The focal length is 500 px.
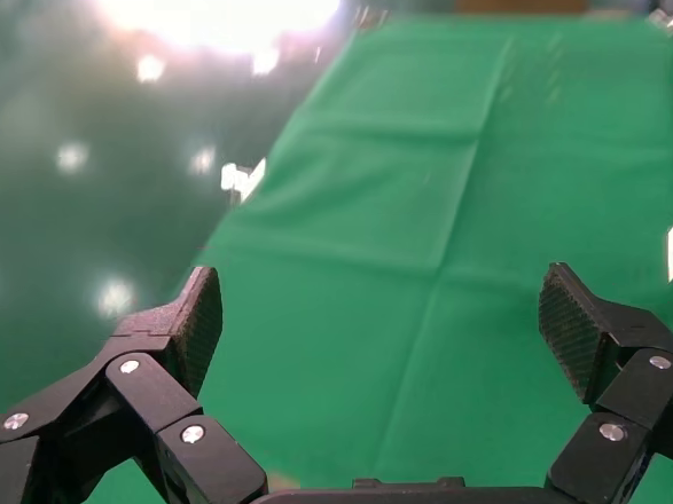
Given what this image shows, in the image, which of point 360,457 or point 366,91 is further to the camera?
point 366,91

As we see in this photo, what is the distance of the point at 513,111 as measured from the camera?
786mm

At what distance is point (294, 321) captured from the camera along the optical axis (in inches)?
23.74

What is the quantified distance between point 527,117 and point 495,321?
0.37 meters

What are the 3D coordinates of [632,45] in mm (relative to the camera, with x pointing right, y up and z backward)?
(508, 356, -840)

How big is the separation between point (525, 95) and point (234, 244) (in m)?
0.52

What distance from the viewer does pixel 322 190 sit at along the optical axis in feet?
2.41

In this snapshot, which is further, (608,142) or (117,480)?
(608,142)

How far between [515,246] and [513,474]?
0.28 meters

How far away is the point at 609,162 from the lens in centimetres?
68.3

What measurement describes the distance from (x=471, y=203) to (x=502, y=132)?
0.16 metres

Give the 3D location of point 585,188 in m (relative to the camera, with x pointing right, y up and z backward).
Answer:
(0.335, 0.086, -0.663)

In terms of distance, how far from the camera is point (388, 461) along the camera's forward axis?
1.604 ft

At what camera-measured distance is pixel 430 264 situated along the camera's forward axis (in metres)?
0.62

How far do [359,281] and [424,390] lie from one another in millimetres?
161

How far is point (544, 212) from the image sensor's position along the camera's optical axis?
0.65 meters

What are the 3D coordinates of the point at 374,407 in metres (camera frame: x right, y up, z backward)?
(0.040, -0.164, -0.524)

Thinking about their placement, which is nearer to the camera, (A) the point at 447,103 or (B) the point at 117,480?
(B) the point at 117,480

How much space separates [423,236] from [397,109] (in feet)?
0.93

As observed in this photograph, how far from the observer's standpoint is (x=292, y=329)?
0.60 metres

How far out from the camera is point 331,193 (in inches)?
28.74
